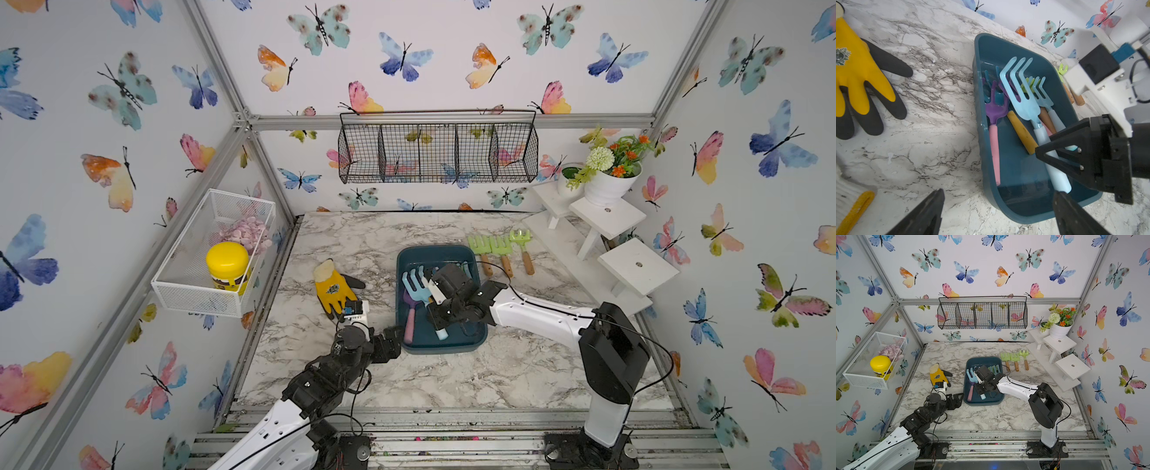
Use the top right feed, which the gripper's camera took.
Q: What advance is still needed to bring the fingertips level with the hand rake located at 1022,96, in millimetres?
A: 188 mm
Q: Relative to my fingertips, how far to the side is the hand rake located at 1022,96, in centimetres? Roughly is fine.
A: 5 cm right
